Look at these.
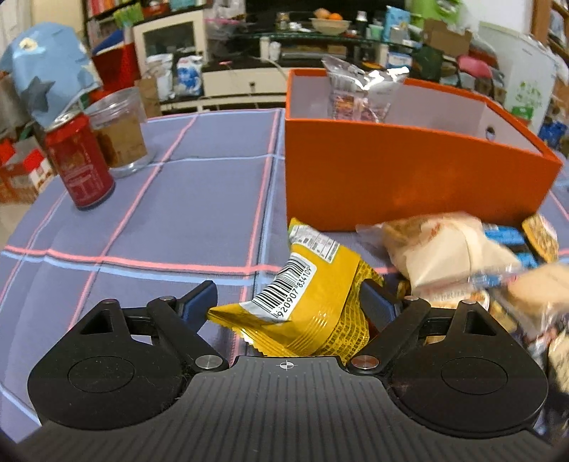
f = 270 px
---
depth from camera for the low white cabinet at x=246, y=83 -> 52.0 inches
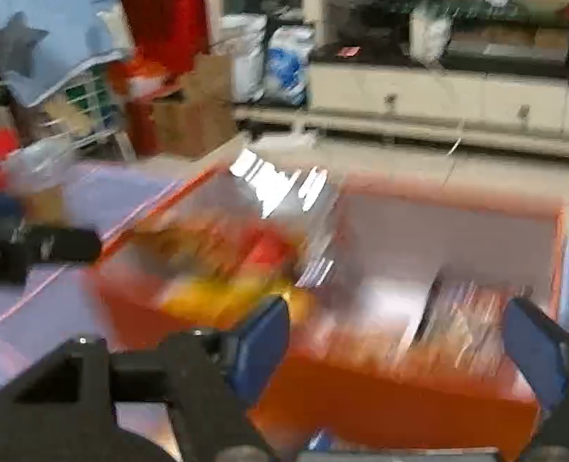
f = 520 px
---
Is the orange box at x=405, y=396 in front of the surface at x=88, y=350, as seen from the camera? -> no
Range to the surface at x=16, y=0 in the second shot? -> 51.5 inches
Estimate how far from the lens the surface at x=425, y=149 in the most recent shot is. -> 62.9 inches
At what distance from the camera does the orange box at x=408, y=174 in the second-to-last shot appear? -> 7.2 inches
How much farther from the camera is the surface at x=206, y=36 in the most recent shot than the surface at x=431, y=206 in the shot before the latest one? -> 67.6 inches
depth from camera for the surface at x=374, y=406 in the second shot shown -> 10.1 inches
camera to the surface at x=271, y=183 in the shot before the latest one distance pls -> 11.1 inches
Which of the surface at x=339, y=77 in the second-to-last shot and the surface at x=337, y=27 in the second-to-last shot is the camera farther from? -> the surface at x=337, y=27 in the second-to-last shot
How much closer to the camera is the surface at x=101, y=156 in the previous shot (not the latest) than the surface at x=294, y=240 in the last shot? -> 5.2 inches
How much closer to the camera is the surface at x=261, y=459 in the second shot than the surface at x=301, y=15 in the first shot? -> 46.5 inches
